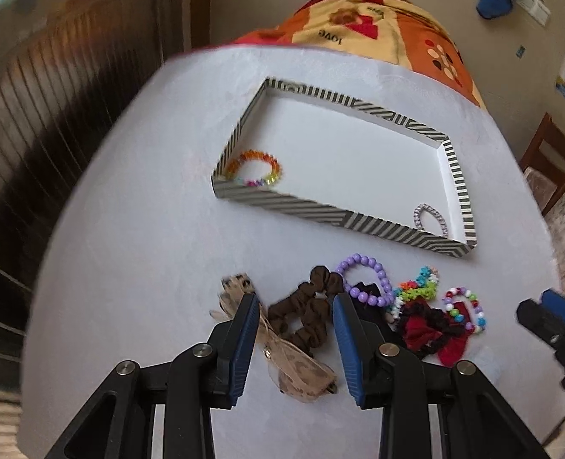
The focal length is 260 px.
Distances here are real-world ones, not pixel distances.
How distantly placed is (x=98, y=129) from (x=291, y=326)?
51.0 cm

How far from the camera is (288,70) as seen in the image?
1.330ft

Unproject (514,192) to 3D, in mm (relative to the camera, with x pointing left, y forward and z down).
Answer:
(-506, 402, -84)

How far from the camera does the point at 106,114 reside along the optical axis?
1.351 feet

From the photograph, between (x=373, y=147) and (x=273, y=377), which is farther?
(x=373, y=147)

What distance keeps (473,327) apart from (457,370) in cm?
24.8

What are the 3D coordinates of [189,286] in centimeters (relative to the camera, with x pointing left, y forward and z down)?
(9.0, 23.8, 5.5)

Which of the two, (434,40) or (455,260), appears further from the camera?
(434,40)

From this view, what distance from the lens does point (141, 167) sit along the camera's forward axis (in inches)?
11.80

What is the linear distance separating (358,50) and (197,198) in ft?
1.434

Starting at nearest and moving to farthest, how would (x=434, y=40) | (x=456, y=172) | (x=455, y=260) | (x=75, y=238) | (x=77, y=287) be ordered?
(x=77, y=287) → (x=75, y=238) → (x=455, y=260) → (x=456, y=172) → (x=434, y=40)

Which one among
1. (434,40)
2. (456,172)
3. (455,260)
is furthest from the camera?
(434,40)

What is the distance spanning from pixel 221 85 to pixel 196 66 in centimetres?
8.3

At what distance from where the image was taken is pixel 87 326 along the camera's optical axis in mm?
197

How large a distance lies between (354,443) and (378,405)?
0.615ft

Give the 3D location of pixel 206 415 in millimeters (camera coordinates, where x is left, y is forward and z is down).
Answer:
(21, 54, 49)

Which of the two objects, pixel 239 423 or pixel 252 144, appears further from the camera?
pixel 252 144

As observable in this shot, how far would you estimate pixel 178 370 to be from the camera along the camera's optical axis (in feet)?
0.217

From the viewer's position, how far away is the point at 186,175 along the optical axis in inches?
11.91

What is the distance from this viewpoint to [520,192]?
1.341 ft

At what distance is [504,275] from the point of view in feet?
0.954

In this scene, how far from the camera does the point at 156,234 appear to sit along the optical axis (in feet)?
0.851

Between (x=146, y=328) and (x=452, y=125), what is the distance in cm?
61.1
